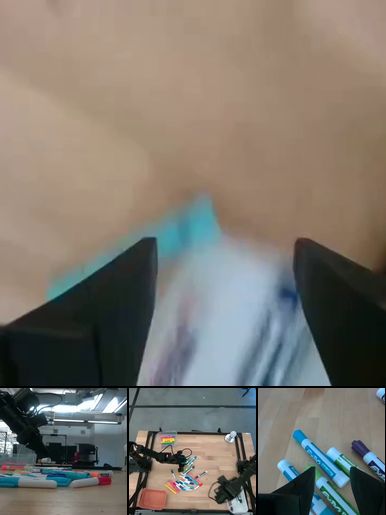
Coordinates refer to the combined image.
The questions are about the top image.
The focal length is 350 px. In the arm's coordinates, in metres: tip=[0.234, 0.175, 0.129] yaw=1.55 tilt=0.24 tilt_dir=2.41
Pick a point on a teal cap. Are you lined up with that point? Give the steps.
Teal cap: pixel (196, 223)
Going straight down, the gripper lands at: (184, 183)
Error right in the picture ~ 0.009 m
Error up in the picture ~ -0.029 m
Picture right, in the arm's axes = (cos(yaw), sin(yaw)) = (cos(1.55), sin(1.55)) = (0.021, 1.000)
Picture up, in the arm's axes = (-sin(yaw), cos(yaw)) = (-1.000, 0.021)
Move = error right * picture right + error up * picture up = 0.009 * (0.021, 1.000) + (-0.029) * (-1.000, 0.021) = (0.029, 0.008) m
Goal = tip + move = (0.234, 0.175) + (0.029, 0.008) = (0.263, 0.183) m
Length of the move = sqrt(0.029**2 + 0.008**2) = 0.030 m
Lined up (within 0.02 m)? 0.030 >= 0.02, so no
